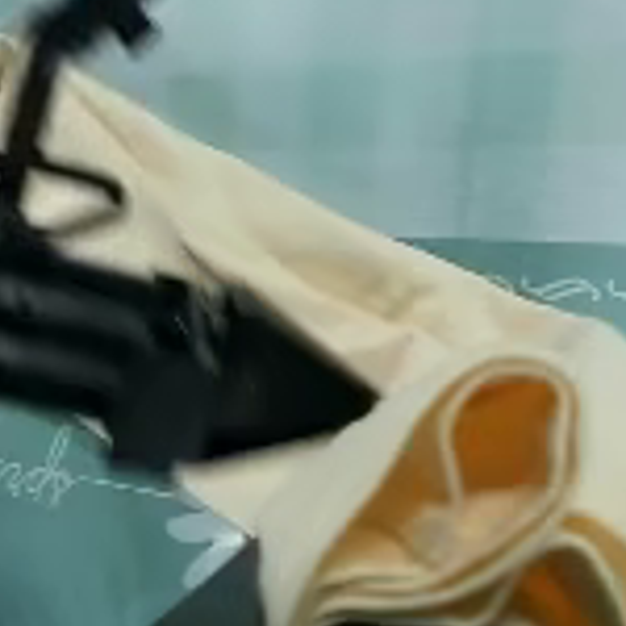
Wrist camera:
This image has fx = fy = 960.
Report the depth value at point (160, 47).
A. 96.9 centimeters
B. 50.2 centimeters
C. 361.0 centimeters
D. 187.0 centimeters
B
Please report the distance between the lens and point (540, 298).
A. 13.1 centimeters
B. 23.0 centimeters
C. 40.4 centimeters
C
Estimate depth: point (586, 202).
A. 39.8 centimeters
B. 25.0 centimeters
A
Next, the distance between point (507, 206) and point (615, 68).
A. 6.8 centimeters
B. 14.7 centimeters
A
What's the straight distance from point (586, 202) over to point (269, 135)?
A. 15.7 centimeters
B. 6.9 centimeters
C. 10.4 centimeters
A
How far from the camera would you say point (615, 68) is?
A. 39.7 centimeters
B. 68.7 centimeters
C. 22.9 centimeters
A
